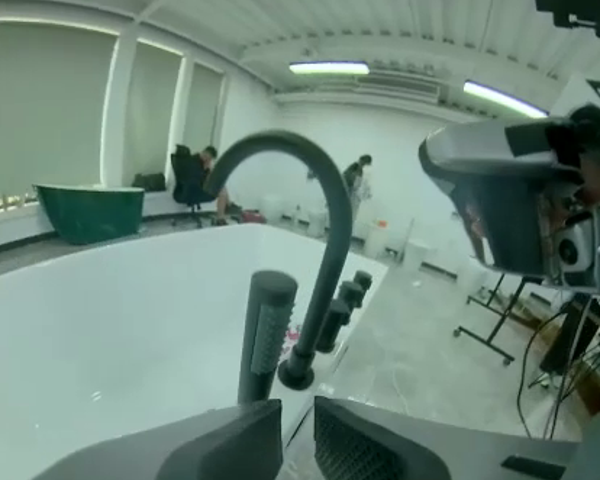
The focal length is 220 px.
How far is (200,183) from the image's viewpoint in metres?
2.961

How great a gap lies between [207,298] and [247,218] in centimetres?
141.4

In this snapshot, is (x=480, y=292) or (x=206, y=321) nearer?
(x=206, y=321)

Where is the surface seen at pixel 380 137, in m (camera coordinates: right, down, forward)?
(1.434, -1.892, 3.834)

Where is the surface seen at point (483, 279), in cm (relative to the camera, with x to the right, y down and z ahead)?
(283.2, 46.7, 281.3)

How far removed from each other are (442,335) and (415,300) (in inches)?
23.64

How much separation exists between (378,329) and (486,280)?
9.051 ft

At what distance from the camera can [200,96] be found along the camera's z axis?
3.275 metres

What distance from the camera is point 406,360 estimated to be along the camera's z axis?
123.8 centimetres

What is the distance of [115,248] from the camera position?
55.4 centimetres

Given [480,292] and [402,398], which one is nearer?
[402,398]

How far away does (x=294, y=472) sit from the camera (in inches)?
20.61

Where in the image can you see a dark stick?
[265, 332]

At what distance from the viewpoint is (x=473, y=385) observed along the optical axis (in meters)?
1.052

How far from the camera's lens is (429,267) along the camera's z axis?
3.655 meters

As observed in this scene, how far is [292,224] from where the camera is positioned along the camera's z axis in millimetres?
4681

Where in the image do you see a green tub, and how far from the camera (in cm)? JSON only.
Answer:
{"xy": [92, 208], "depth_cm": 176.4}

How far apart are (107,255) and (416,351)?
71.11 inches

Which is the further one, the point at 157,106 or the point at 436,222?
the point at 436,222
